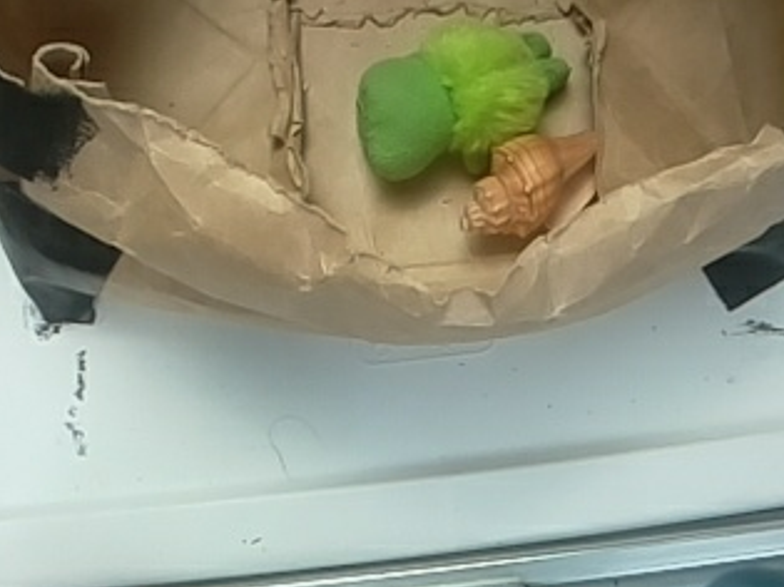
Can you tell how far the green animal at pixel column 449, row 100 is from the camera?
25.9 cm.
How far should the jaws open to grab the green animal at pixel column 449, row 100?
4.2 cm.
